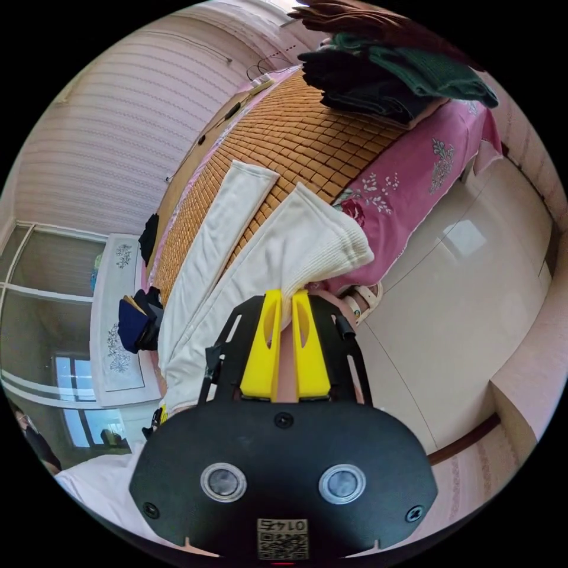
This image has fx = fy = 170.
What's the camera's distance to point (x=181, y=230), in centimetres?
approx. 66.1 cm
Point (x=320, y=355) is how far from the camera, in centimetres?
approx. 7.1 cm
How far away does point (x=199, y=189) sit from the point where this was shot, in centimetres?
approx. 60.6 cm
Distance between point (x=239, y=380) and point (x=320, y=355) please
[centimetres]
approx. 3.7 cm
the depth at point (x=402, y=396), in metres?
approx. 0.474 m
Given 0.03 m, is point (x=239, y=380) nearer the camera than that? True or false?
false
